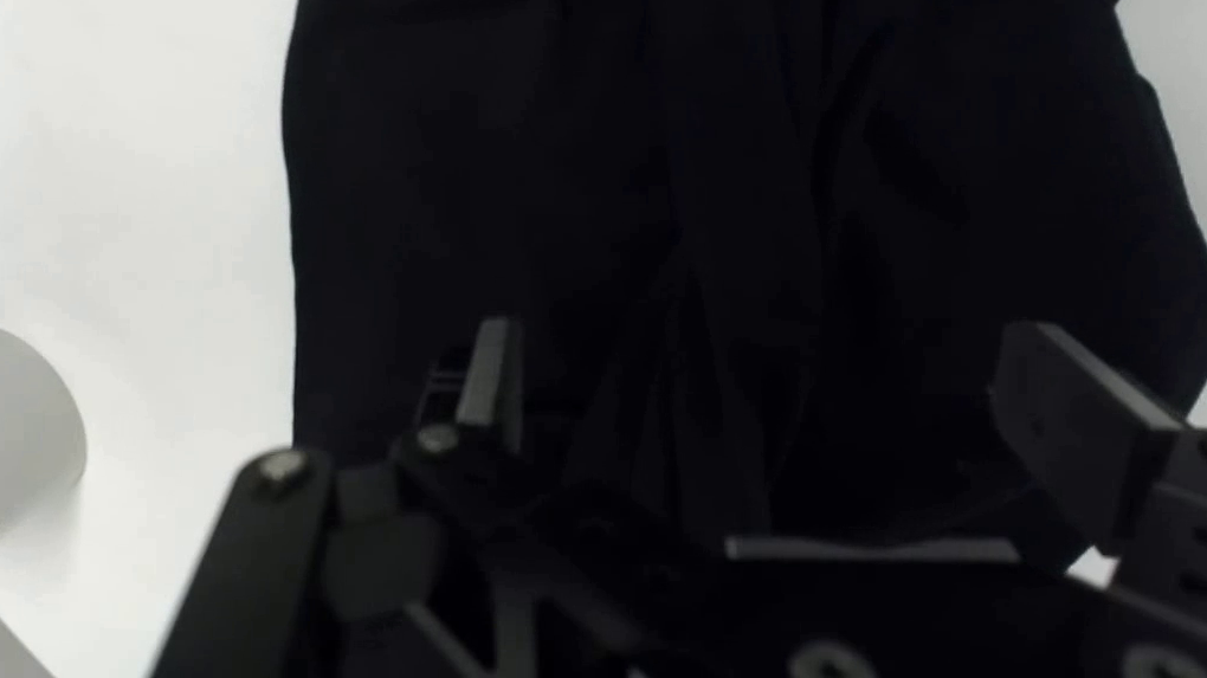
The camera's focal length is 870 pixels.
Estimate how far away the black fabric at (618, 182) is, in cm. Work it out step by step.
Real size ≈ 23.3 cm
Endpoints: (289, 182), (1181, 182)
Size in the image = 1181 - 289 = 892 px
Depth = focal length * real size / size in the image = 870 * 23.3 / 892 = 22.7 cm
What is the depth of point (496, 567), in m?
0.10
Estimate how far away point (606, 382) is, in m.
0.25
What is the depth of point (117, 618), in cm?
38.2
